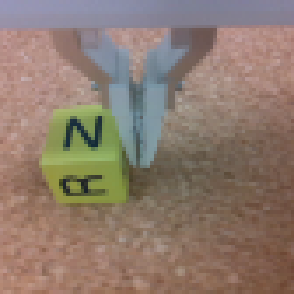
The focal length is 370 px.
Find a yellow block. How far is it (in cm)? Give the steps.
Pixel: (85, 159)
Opposite edges: (43, 154), (124, 154)
Size in the image = 124 - 43 = 81 px
Physical size: about 4.0 cm
Depth = focal length * physical size / size in the image = 370 * 4.0 / 81 = 18.3 cm
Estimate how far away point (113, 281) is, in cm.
15.7
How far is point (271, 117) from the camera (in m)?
0.21
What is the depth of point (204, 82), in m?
0.24
